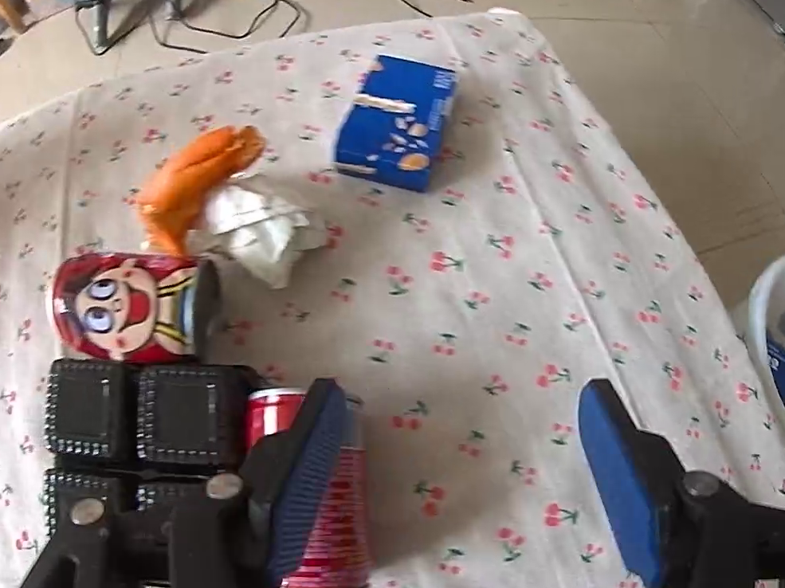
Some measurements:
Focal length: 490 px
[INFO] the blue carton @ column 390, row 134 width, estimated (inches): 2.3
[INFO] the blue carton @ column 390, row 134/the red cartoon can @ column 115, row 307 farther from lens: blue carton
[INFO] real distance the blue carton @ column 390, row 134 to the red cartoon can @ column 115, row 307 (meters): 0.180
